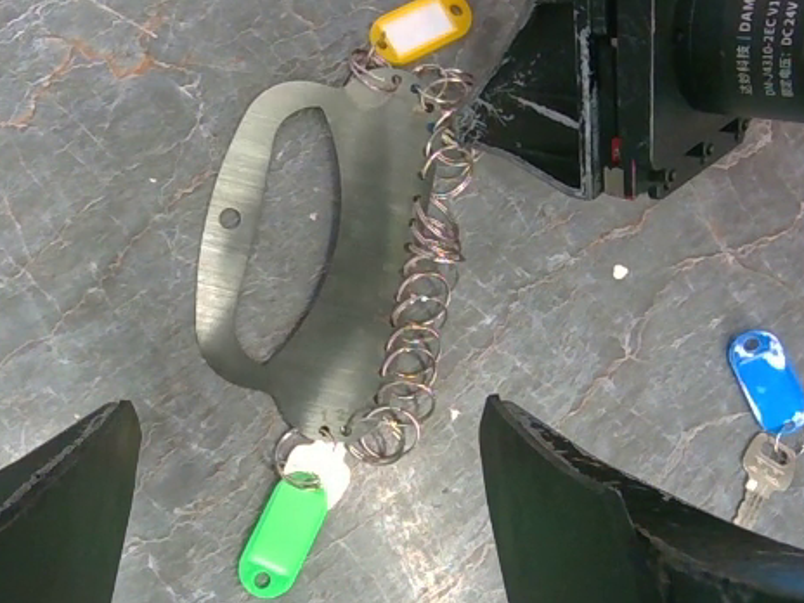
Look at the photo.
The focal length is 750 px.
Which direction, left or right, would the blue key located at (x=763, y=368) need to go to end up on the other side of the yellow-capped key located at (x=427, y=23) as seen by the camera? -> Left.
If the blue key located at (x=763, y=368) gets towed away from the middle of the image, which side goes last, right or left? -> Left.
